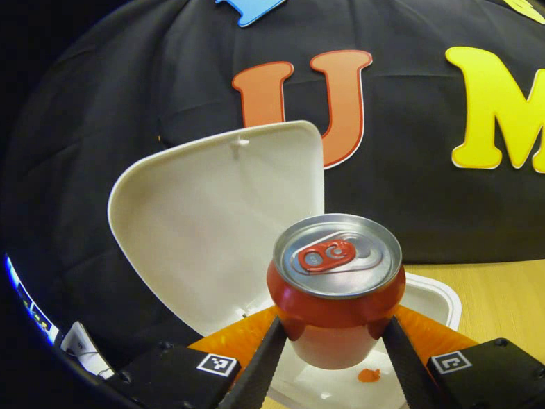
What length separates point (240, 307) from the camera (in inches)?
6.66

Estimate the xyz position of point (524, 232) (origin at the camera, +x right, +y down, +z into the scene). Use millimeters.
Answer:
(584, 71, 261)

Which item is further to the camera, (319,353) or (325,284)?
(319,353)

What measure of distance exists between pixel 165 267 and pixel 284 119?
0.410m

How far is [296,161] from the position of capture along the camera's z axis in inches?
7.00

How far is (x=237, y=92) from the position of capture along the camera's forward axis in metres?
0.460

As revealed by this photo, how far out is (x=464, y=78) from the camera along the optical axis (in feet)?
0.727

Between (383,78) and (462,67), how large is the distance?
0.528 ft

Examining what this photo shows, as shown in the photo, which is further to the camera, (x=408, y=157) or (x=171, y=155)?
(x=408, y=157)

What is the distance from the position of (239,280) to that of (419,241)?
44.0 cm

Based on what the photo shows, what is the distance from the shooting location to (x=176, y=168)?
0.350 ft

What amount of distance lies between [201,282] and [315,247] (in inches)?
3.49

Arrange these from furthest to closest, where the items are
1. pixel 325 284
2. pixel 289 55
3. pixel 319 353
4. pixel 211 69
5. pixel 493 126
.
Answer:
pixel 211 69 → pixel 289 55 → pixel 493 126 → pixel 319 353 → pixel 325 284

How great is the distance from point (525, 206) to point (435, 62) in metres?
0.403

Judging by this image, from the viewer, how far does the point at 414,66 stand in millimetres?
270

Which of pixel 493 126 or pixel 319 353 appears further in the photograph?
pixel 493 126

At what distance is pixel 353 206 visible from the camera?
1.478 feet

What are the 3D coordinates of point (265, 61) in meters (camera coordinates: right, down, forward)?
(-0.046, -0.358, 0.403)

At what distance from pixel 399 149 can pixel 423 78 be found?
17.0 centimetres

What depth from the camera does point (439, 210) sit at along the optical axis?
0.356 m

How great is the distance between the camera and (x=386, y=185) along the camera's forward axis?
39.4 cm

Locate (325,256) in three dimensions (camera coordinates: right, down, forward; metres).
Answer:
(0.021, 0.024, 0.086)

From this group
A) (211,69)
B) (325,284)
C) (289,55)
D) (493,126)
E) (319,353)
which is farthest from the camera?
(211,69)
